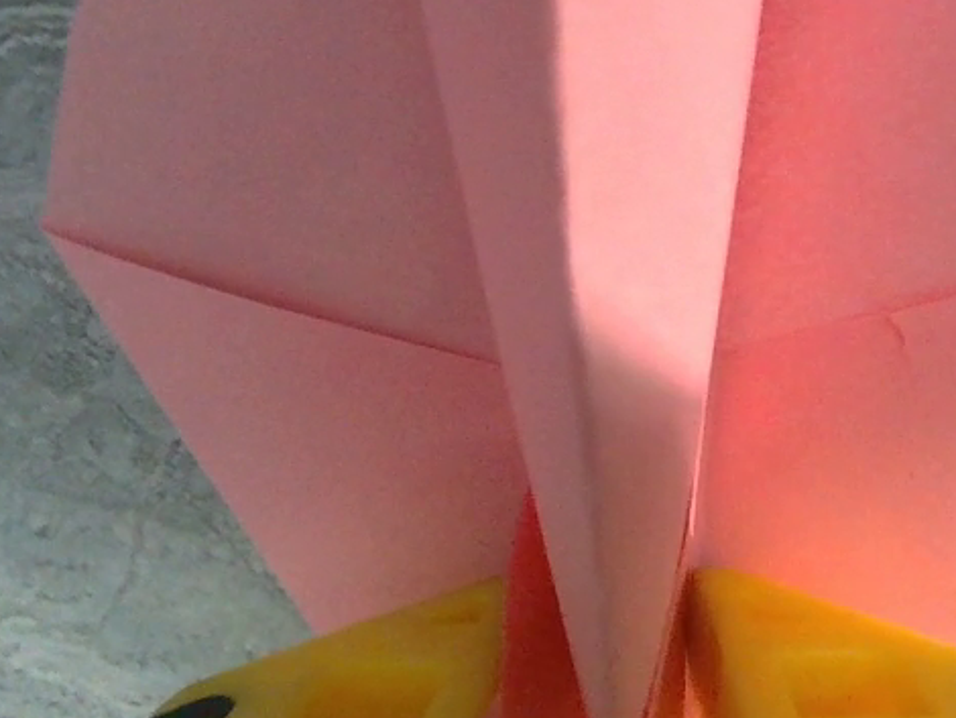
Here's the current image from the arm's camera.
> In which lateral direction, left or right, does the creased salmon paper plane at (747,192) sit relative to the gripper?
right
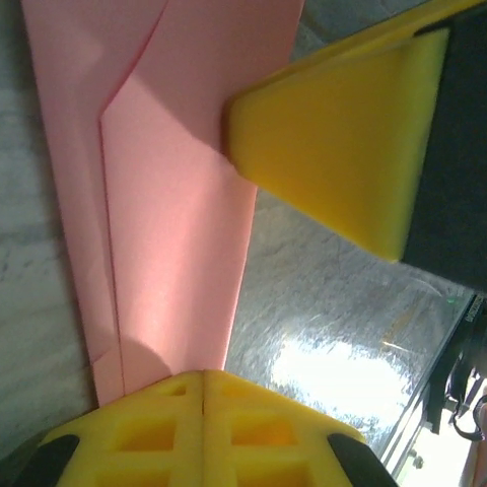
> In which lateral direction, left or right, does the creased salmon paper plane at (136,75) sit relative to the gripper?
left
